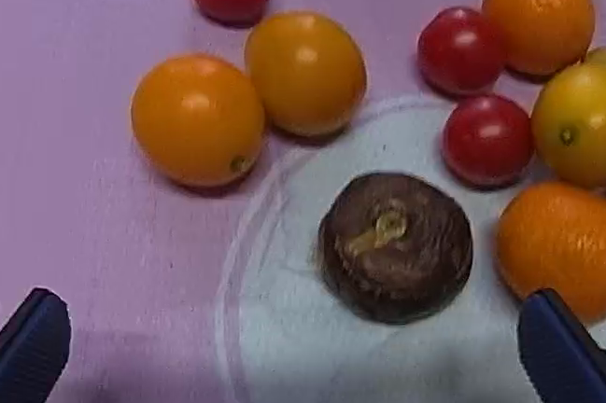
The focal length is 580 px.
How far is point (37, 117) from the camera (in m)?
0.184
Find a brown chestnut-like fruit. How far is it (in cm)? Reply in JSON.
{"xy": [397, 249], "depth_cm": 14.2}
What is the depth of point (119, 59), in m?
0.201
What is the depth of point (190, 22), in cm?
21.5
